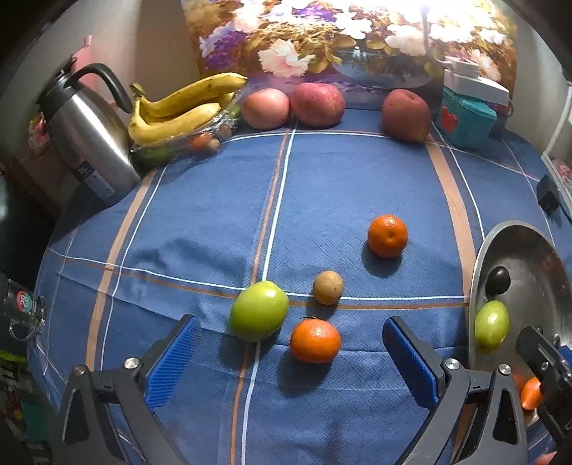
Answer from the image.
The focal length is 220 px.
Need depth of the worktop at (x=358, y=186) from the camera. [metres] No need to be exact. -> The depth is 0.23 m.
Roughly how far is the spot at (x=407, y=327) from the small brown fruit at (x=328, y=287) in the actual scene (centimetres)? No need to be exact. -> Around 8 cm, point to point.
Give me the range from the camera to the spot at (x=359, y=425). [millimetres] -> 128 mm from the camera.
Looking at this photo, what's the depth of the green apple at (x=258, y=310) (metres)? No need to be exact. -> It's 0.15 m away.
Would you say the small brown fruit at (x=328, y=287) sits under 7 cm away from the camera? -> No.
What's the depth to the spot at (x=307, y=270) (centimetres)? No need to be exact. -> 19 cm, roughly.
